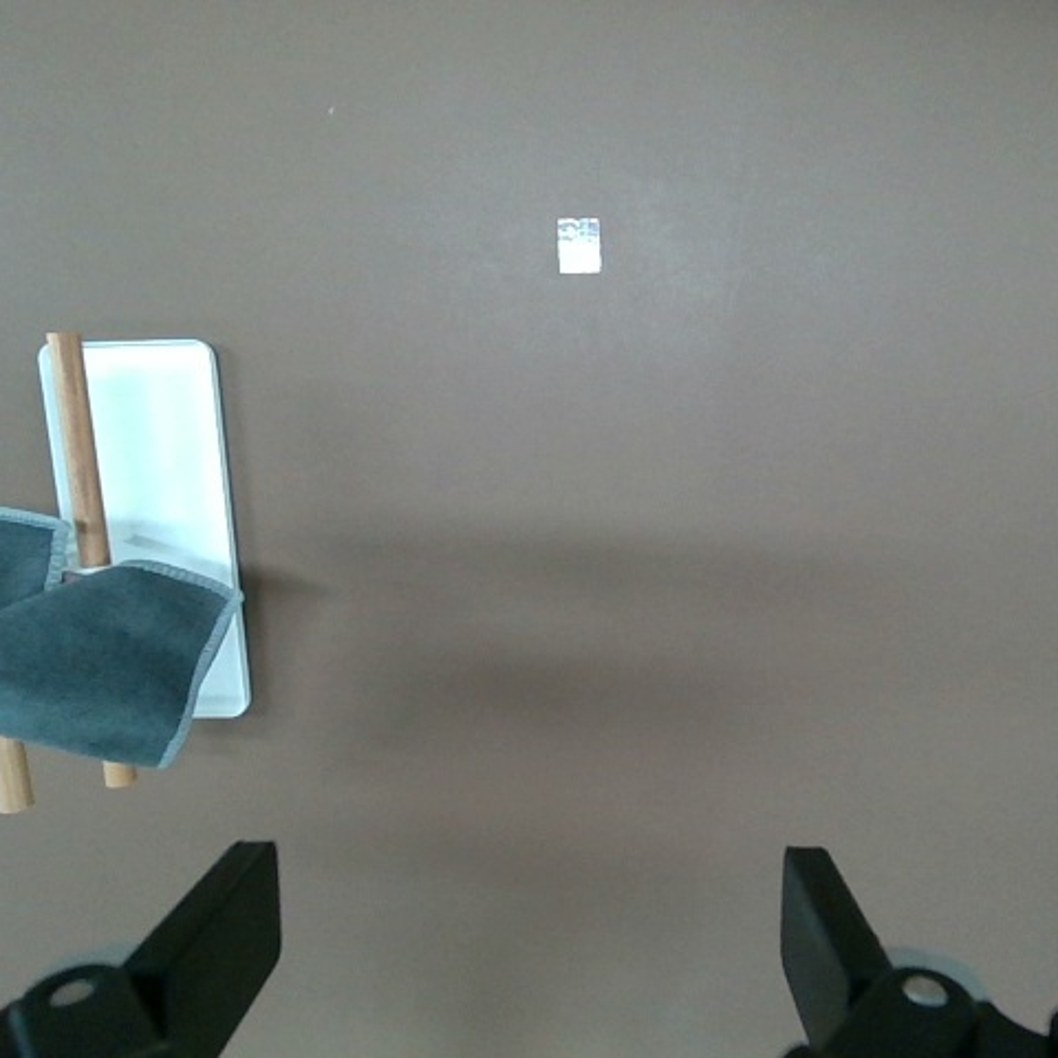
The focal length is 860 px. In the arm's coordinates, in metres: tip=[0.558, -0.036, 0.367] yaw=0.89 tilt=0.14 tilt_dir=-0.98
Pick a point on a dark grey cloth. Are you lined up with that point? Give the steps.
Dark grey cloth: pixel (54, 651)
Where the gripper would land: (596, 508)
Error right in the picture: about -0.255 m
Error up in the picture: about -0.039 m
Picture right, in the arm's axes = (cos(yaw), sin(yaw)) = (cos(0.89), sin(0.89)) = (0.629, 0.777)
Picture up, in the arm's axes = (-sin(yaw), cos(yaw)) = (-0.777, 0.629)
Move = error right * picture right + error up * picture up = -0.255 * (0.629, 0.777) + (-0.039) * (-0.777, 0.629) = (-0.130, -0.223) m
Target = tip + move = (0.558, -0.036) + (-0.130, -0.223) = (0.428, -0.259) m
Length of the move = sqrt((-0.130)^2 + (-0.223)^2) = 0.258 m
Lined up (within 0.02 m)? 0.258 >= 0.02, so no
